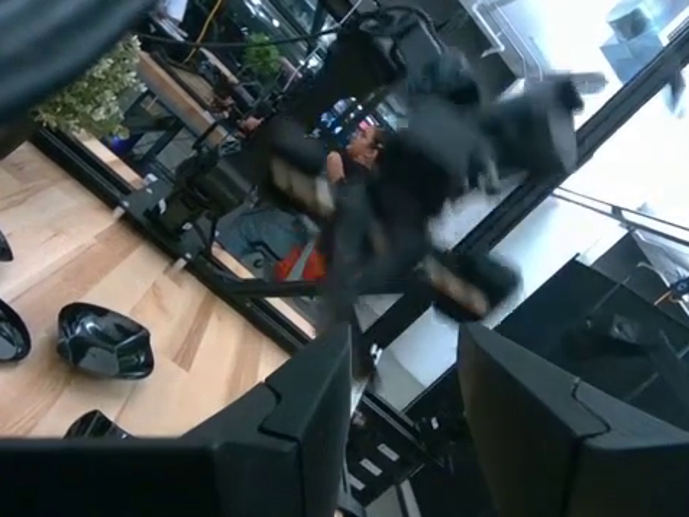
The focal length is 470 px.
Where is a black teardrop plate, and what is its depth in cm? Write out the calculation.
Position in the image: (103, 346)
Opposite edges: (60, 333), (151, 351)
Apparent size = √((151 − 60)² + (351 − 333)²) = 93 px
Physical size ≈ 8.0 cm
Distance from the camera = focal length × physical size ÷ apparent size = 470 × 8.0 ÷ 93 = 40.4 cm
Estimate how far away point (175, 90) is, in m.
1.812
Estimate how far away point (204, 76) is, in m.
2.377
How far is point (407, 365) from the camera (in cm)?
394.2
